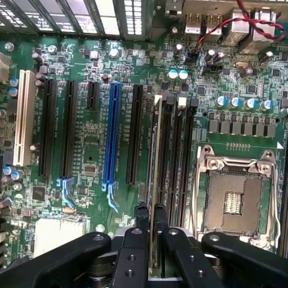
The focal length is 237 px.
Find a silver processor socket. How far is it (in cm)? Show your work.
Position in the image: (236, 198)
Endpoints: (193, 189), (276, 201)
Span in the image = √((276 - 193)² + (201 - 189)²) = 84 px
Actual span ≈ 7.5 cm
Depth = focal length × actual span / span in the image = 237 × 7.5 / 84 = 21.2 cm
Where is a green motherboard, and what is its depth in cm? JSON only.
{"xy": [83, 156], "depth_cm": 22.3}
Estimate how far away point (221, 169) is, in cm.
21.5
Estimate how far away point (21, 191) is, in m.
0.226
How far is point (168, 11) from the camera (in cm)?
19.2
